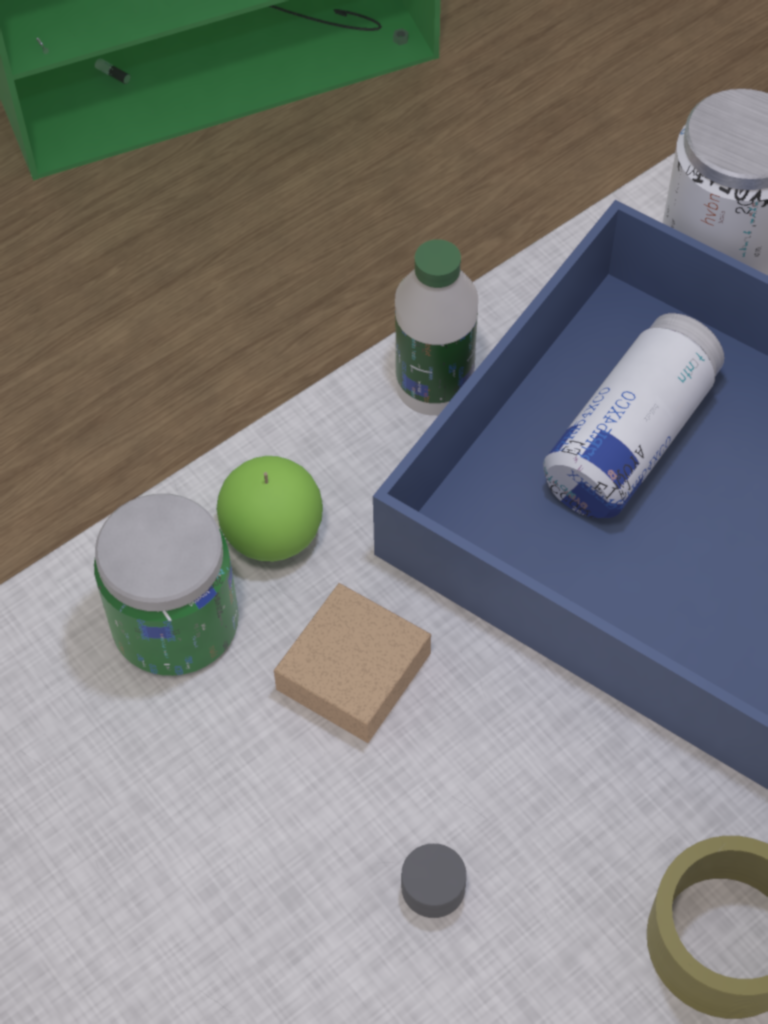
The box at pixel (353, 662) to pixel (104, 189), how far (centimetres)? Round it. Just the number. -> 131
Work out how far the cylinder at pixel (433, 880) is from the camera's viewpoint. (Unit: centimetres) Round it. Just the number. -> 107
How far away does the box at pixel (353, 662) sit from the point where this was shot (centimetres)? Round it. Just the number. -> 113
How far back from the lens is the jar at pixel (166, 584) (centimetres)? Round it. Just the number. -> 108
Measure the straight-line distance from the bottle at pixel (434, 329) to the jar at pixel (166, 584). (Unit: centimetres) Round it. Just the number. -> 25
